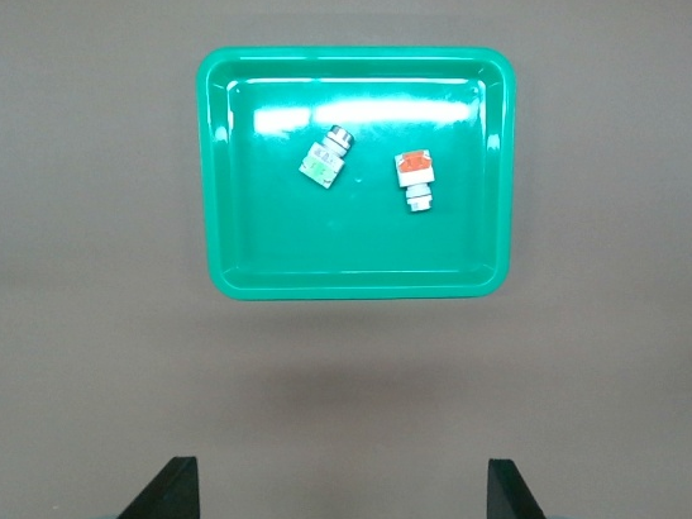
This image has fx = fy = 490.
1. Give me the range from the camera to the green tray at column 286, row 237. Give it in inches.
Depth: 22.1 in.
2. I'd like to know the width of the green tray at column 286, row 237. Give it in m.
It's about 0.329 m across.
